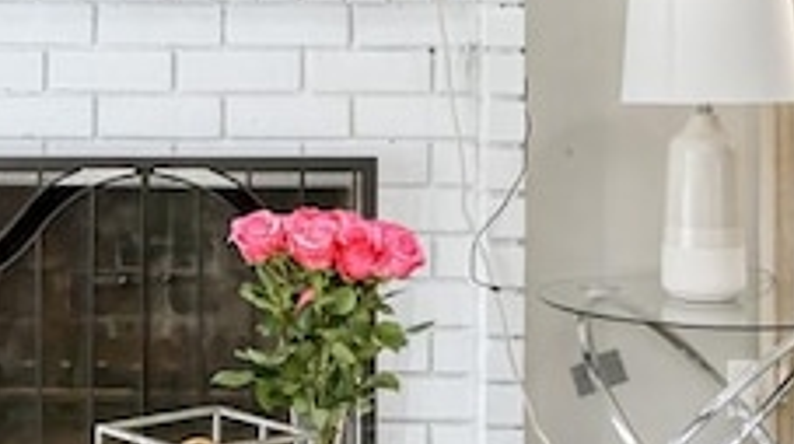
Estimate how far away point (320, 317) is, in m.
2.393
